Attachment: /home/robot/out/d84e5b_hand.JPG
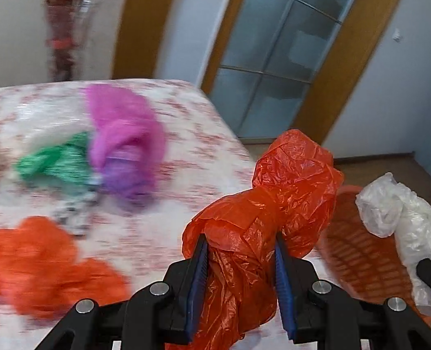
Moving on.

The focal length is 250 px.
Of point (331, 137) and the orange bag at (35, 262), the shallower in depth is the orange bag at (35, 262).
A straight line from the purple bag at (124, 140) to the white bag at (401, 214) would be 262mm long.
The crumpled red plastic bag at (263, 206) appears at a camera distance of 118mm.
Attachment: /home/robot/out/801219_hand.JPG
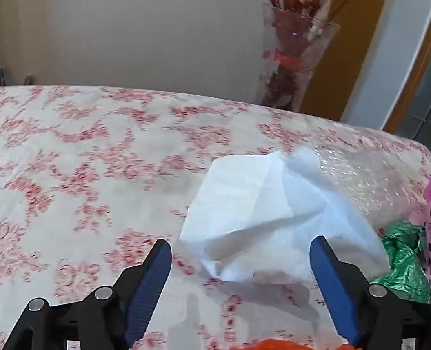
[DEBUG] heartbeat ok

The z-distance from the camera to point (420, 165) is 306mm.
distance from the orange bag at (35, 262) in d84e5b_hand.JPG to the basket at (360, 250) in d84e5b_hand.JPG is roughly 550mm
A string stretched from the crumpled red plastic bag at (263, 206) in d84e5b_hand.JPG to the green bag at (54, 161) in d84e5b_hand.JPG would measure 221mm.
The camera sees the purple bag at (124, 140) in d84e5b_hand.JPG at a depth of 214mm.
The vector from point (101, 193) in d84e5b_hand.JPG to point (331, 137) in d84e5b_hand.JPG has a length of 1776mm.
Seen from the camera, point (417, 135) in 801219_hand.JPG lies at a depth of 1109mm.
